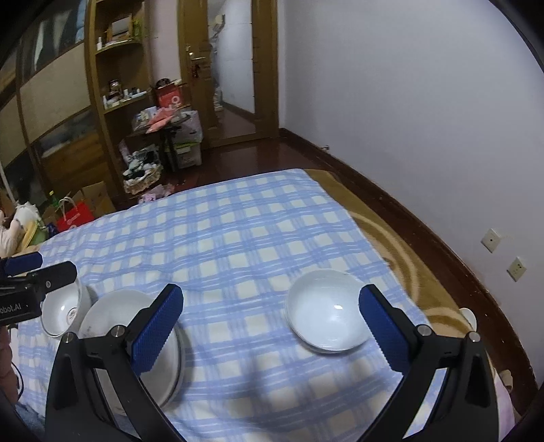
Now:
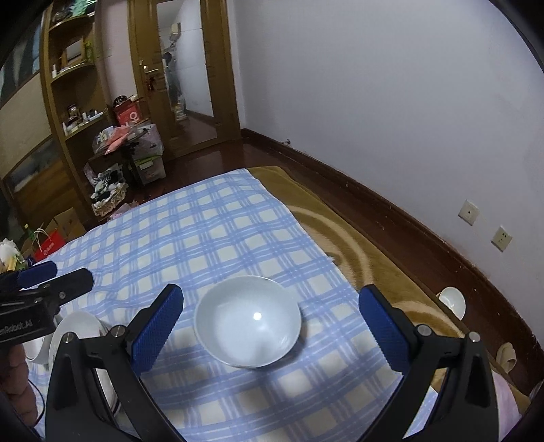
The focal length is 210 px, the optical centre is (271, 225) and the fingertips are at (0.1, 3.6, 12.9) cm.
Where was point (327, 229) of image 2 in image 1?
[382, 237]
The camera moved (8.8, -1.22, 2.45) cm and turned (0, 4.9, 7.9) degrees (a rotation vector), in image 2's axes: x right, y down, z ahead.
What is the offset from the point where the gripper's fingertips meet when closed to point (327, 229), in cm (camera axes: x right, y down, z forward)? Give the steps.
In image 1: (382, 237)
Lens distortion: too large to triangulate
Estimated depth ≈ 36.8 cm
Right of the camera ≈ 10.2 cm
Down from the camera ≈ 0.7 cm
From the fingertips = (right, down, depth) - fingertips = (10.2, 0.7, 36.8) - (0.1, 3.6, 12.9) = (10.1, -2.9, 23.9) cm
Would the fingertips close on that exact spot? no
